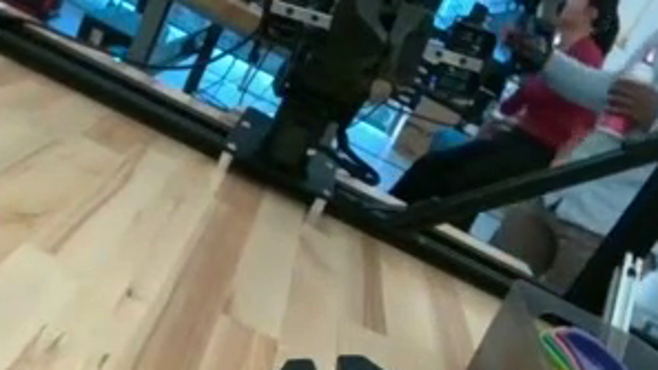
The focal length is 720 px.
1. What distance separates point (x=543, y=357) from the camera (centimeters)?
48.2 cm
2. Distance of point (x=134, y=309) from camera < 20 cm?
no
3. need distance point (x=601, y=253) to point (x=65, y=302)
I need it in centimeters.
58.4 cm
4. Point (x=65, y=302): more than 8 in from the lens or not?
yes
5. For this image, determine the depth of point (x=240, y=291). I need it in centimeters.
51.8 cm
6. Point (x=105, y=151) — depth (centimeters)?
63.0 cm
